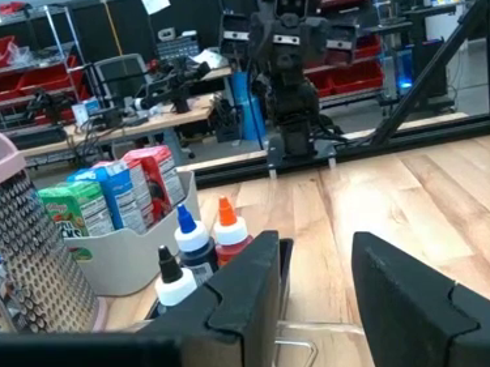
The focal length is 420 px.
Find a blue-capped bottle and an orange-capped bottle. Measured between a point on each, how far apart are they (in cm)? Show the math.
Blue-capped bottle: pixel (199, 255), depth ≈ 37.2 cm
Orange-capped bottle: pixel (233, 237), depth ≈ 36.1 cm
Gap across the image ≈ 3.6 cm
Depth gap = 37.2 - 36.1 = 1.1 cm
Total distance = sqrt(gap across the image^2 + depth gap^2) = sqrt(3.6^2 + 1.1^2) = 3.8 cm
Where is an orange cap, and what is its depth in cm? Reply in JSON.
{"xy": [225, 208], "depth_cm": 36.4}
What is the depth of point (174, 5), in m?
4.63
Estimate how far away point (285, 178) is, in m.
0.75
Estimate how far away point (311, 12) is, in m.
0.59
